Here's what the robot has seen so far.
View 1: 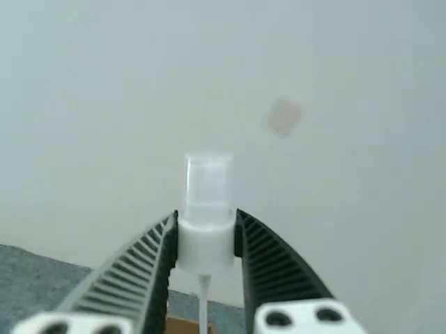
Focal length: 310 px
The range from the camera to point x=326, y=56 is 0.55 m.
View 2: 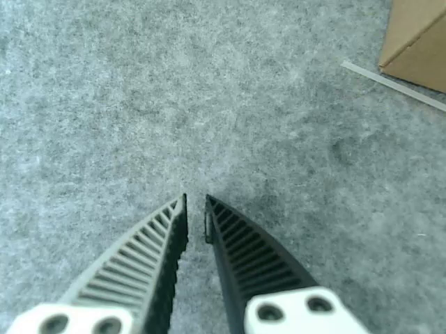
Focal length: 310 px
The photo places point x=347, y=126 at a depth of 0.15 m.
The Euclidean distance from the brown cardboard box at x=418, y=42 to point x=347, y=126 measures 0.04 m.
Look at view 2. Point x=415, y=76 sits 0.15 m from the camera.
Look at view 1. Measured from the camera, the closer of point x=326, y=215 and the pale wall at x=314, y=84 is the pale wall at x=314, y=84.
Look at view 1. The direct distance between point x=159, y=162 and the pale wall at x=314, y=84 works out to 0.31 m.
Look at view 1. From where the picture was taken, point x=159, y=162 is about 0.56 m away.
